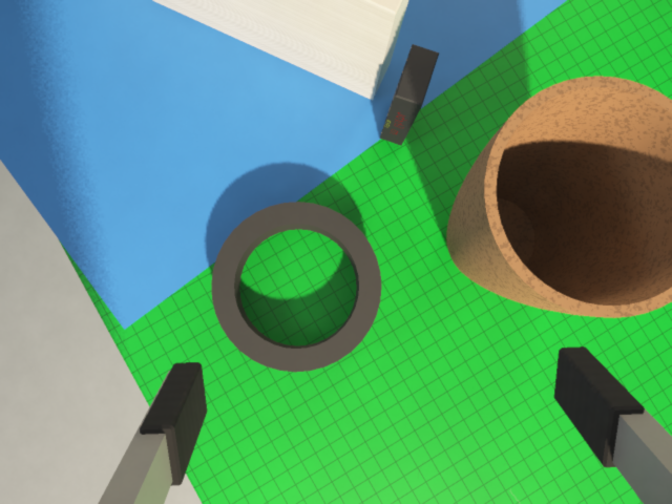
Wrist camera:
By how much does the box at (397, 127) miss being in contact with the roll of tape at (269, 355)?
62 mm

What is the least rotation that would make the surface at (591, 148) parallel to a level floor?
84 deg

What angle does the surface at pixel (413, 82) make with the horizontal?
0 deg

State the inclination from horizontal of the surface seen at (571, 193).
81 deg

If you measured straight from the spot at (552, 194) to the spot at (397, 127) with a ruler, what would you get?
103 mm

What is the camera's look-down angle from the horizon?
84 deg

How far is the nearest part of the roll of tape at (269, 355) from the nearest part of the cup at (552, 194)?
45 mm

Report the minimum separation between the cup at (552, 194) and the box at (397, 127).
42 mm

